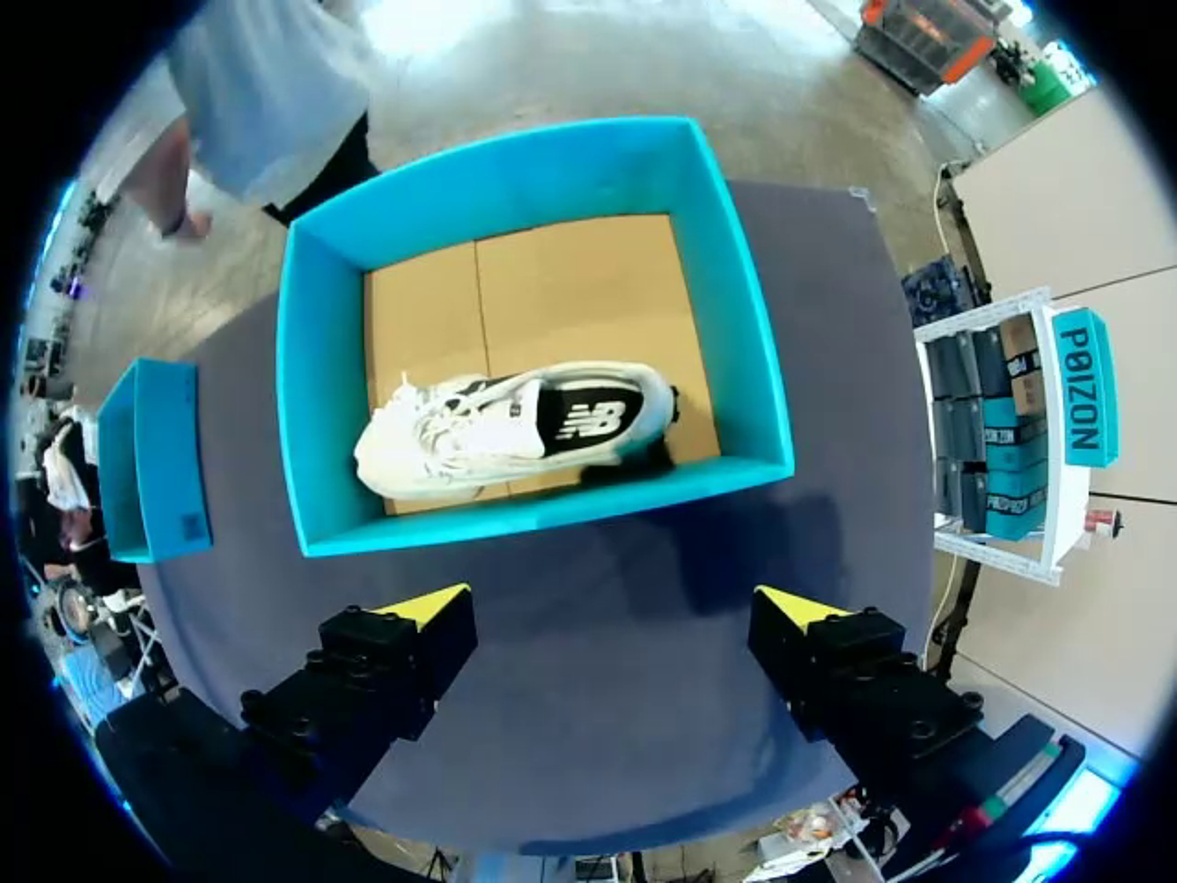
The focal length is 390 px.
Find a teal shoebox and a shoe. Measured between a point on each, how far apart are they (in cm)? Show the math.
Teal shoebox: at (602, 166), depth ≈ 27.6 cm
Shoe: at (455, 436), depth ≈ 27.1 cm
Difference in the image plane ≈ 26.6 cm
Depth difference = 27.6 − 27.1 = 0.5 cm
Total distance = √(difference in the image plane² + depth difference²) = √(26.6² + 0.5²) = 26.6 cm
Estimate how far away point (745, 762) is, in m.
0.388
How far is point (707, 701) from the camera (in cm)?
38.3
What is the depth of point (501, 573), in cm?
36.9
